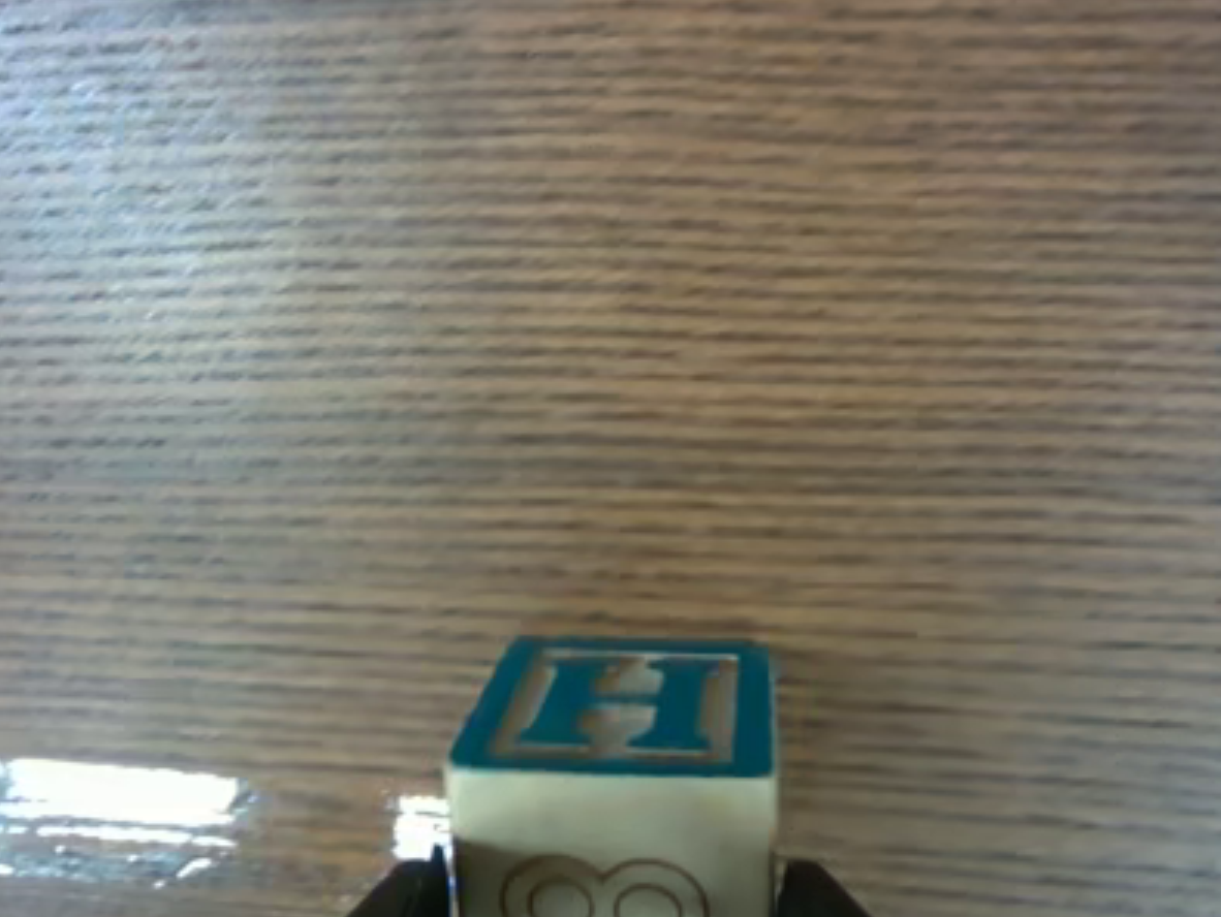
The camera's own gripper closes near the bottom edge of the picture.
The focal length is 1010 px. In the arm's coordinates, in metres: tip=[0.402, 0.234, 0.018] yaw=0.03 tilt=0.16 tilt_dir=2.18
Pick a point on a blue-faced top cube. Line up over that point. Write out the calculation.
Blue-faced top cube: pixel (602, 707)
Where the gripper would land: (607, 909)
Error right in the picture ≈ -0.002 m
Error up in the picture ≈ 0.016 m
Picture right, in the arm's axes = (cos(yaw), sin(yaw)) = (cos(0.03), sin(0.03)) = (1.000, 0.030)
Picture up, in the arm's axes = (-sin(yaw), cos(yaw)) = (-0.030, 1.000)
Move = error right * picture right + error up * picture up = -0.002 * (1.000, 0.030) + 0.016 * (-0.030, 1.000) = (-0.002, 0.016) m
Goal = tip + move = (0.402, 0.234) + (-0.002, 0.016) = (0.400, 0.250) m
Distance to move = sqrt((-0.002)^2 + 0.016^2) = 0.016 m
Lined up already (within 0.02 m)? 0.016 < 0.02, so yes
